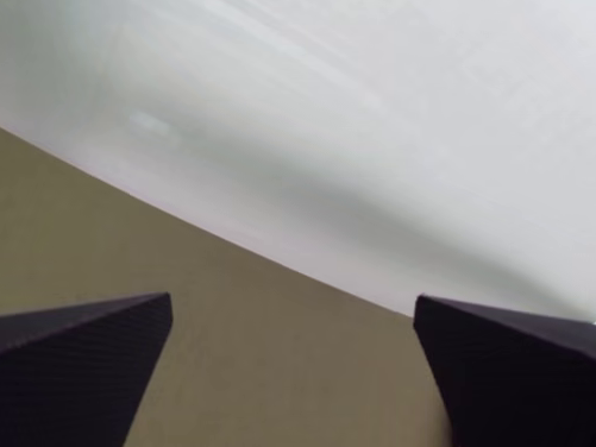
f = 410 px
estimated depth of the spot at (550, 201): 494 mm
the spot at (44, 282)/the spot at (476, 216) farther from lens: the spot at (476, 216)
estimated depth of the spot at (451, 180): 479 mm
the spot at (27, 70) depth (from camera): 362 mm
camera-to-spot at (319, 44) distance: 339 mm
